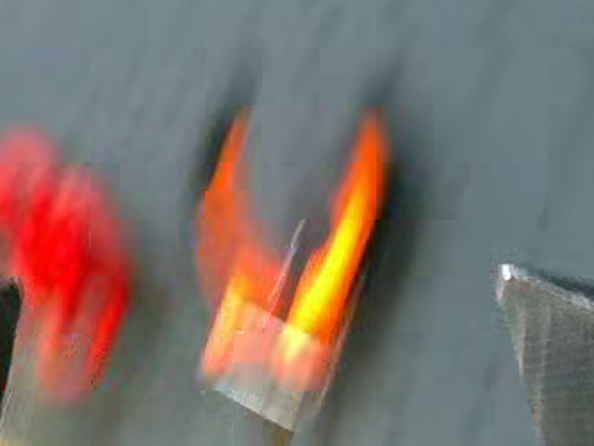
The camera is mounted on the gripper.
the point at (x=138, y=27) z distance from camera (cm) ... 24.6
the point at (x=404, y=95) camera range (cm) ... 21.1
viewer distance to the point at (x=571, y=404) (cm) ... 9.2
the point at (x=541, y=361) depth (from camera) (cm) ... 10.0
